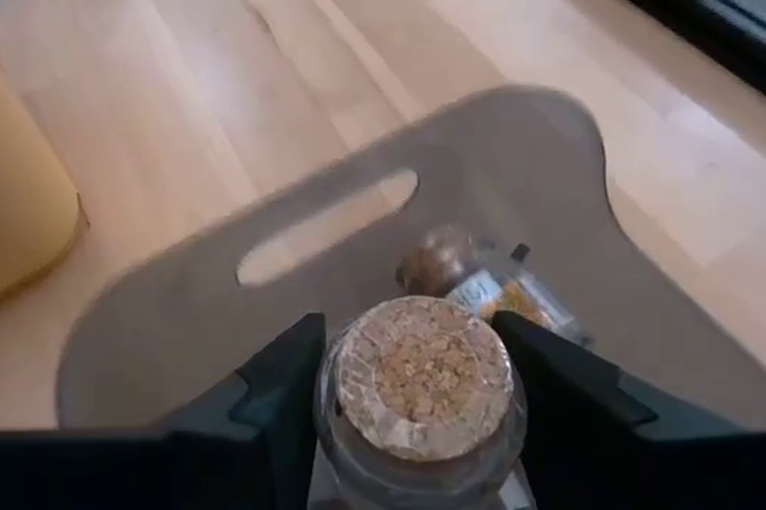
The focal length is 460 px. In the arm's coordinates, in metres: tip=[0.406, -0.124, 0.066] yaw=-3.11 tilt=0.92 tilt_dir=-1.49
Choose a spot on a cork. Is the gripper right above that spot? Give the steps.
Cork: at (426, 378)
Where the gripper would land: (405, 406)
Offset right in the image ≈ 0.002 m
Offset up in the image ≈ -0.019 m (measured in the arm's xy plane; from this camera angle, the point appears above the landing spot)
Image right, in the arm's axes = (cos(yaw), sin(yaw)) = (cos(-3.11), sin(-3.11)) = (-1.000, -0.032)
Image up, in the arm's axes = (-sin(yaw), cos(yaw)) = (0.032, -1.000)
Move = offset right · image right + offset up · image up = 0.002 · (-1.000, -0.032) + (-0.019) · (0.032, -1.000) = (-0.003, 0.019) m
Target = tip + move = (0.406, -0.124) + (-0.003, 0.019) = (0.403, -0.105) m
Distance to move = √((-0.003)² + 0.019²) = 0.019 m
Lined up (within 0.02 m)? 0.019 < 0.02, so yes
